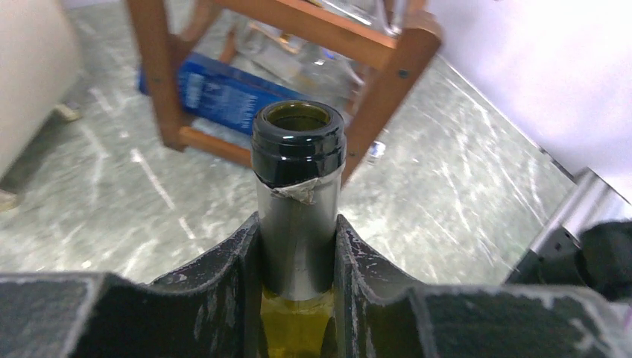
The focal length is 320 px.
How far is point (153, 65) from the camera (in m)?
0.295
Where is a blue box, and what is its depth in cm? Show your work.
Position in the image: (224, 93)
Edges: (227, 126), (247, 73)
Apparent span = √((247 - 227)² + (126 - 73)²) = 57 px
Actual span ≈ 7.1 cm
Depth = focal length · actual span / apparent span = 320 · 7.1 / 57 = 39.9 cm
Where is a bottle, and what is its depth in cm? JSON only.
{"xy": [299, 141], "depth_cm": 8.7}
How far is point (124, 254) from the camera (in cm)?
34.3
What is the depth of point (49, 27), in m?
0.278
